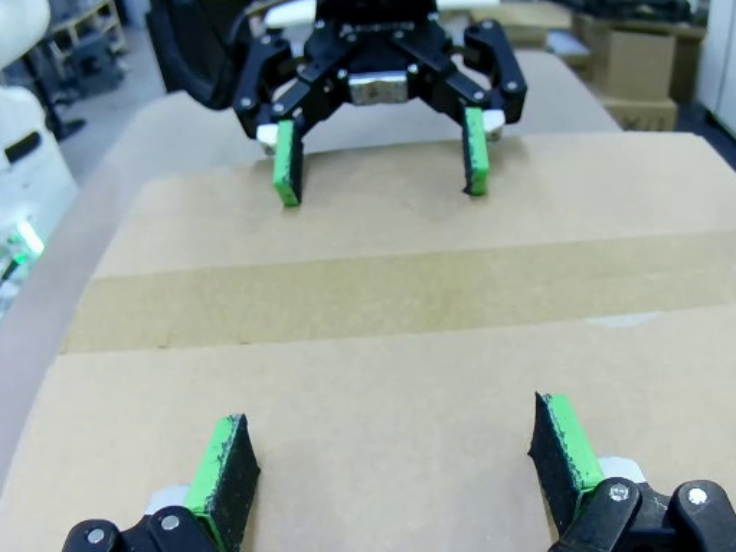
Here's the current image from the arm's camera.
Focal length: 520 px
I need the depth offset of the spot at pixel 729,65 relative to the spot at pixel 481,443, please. 178.0 cm
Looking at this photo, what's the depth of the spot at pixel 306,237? 23.2 cm
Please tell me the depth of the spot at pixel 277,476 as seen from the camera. 14.6 cm
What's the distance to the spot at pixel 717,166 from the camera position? 24.9 cm
